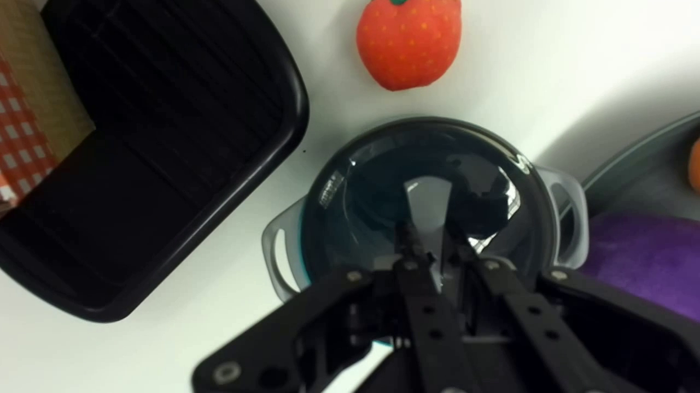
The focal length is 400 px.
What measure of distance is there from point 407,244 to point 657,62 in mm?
192

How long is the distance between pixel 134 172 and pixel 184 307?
0.108 m

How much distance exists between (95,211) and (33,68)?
120 millimetres

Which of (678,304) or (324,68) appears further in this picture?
(324,68)

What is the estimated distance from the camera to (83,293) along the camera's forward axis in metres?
0.287

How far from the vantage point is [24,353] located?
33.5 cm

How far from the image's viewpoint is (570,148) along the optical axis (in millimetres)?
242

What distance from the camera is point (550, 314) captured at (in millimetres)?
96

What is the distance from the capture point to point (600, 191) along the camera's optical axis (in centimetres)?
22.2

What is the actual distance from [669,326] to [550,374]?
45 millimetres

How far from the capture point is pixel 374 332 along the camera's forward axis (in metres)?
0.124

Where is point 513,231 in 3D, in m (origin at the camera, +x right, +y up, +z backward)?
(0.072, -0.015, -0.177)

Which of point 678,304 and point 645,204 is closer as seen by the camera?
point 678,304

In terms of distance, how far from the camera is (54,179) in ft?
0.919

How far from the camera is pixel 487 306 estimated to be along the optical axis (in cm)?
11.2

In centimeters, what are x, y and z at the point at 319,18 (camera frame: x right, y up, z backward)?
(-1.9, 10.2, -22.9)

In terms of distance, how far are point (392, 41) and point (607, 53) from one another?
12.7 cm

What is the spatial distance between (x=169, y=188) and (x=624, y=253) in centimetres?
27.2

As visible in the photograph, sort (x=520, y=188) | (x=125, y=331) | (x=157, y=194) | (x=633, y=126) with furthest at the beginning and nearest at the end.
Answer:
(x=125, y=331) > (x=157, y=194) > (x=633, y=126) > (x=520, y=188)

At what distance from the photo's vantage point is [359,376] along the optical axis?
0.307 meters

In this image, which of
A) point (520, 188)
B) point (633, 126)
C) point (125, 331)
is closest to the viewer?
point (520, 188)

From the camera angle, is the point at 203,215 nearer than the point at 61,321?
Yes

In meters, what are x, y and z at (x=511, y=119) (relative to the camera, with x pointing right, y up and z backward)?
(0.095, 0.047, -0.239)
